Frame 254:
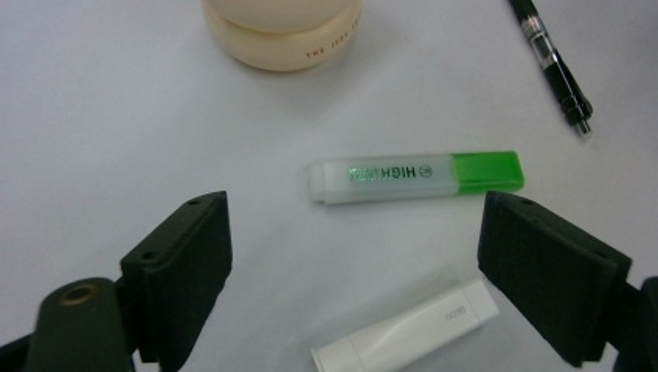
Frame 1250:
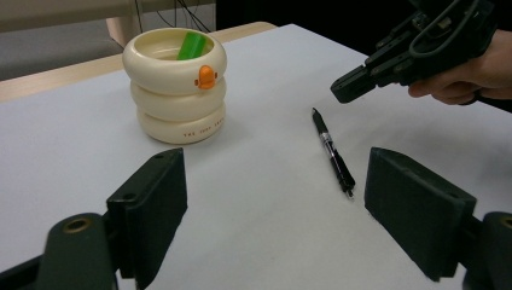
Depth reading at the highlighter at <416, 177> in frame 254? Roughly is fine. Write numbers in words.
One hundred eighty-five millimetres
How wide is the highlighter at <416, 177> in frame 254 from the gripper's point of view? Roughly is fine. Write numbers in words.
Twenty-four millimetres
